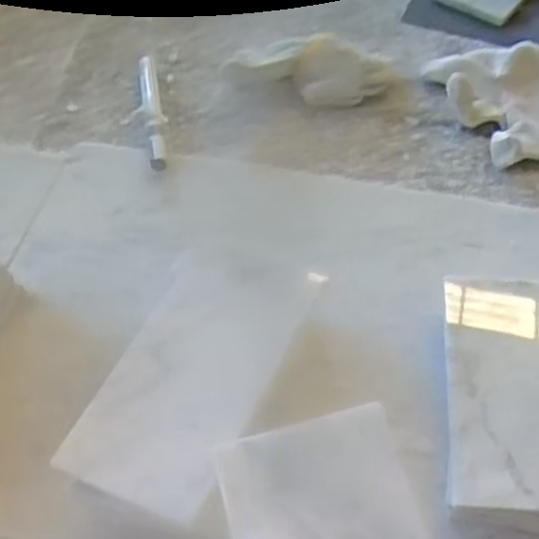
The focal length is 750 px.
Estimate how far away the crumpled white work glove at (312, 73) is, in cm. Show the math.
Edges: (240, 50), (384, 91)
Real size ≈ 12.6 cm
Size in the image = √((384 − 240)² + (91 − 50)²) = 150 px
Depth = focal length × real size / size in the image = 750 × 12.6 / 150 = 63.0 cm
